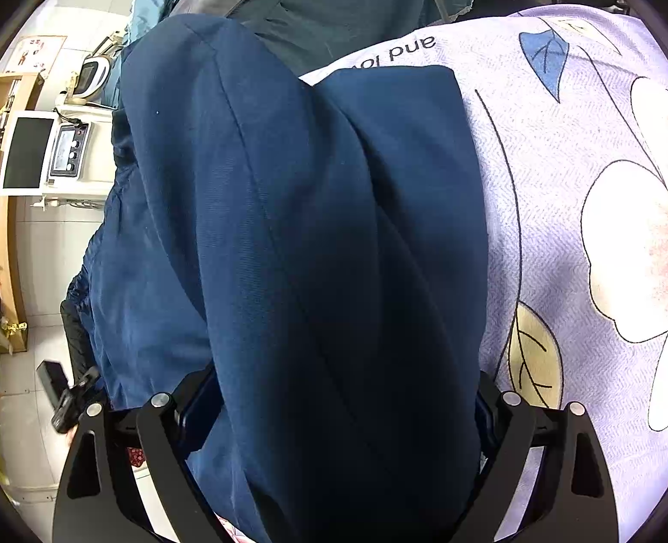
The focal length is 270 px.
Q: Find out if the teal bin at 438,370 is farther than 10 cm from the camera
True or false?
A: This photo doesn't show any teal bin.
Q: Locate any garment and estimate the distance from the camera (cm).
A: 315,272, 6.7 cm
Q: Compute the norm of the vector from the point at 181,437 to the point at 424,163. Reply in plain English.
A: The Euclidean distance from the point at 181,437 to the point at 424,163 measures 12.4 cm.
